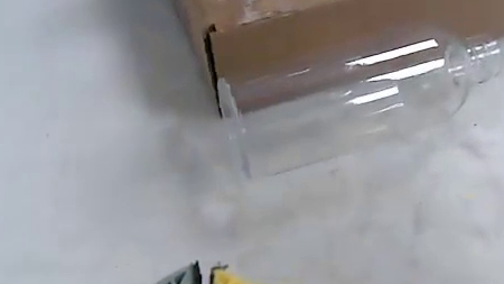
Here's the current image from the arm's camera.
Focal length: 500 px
(1) Which direction, left or right, would a camera pan that heads toward the bottle seen at (385, 89)?
Solution: right
(2) Moving the bottle seen at (385, 89) which way, right or left, would make it less off-centre in the picture?
Solution: left
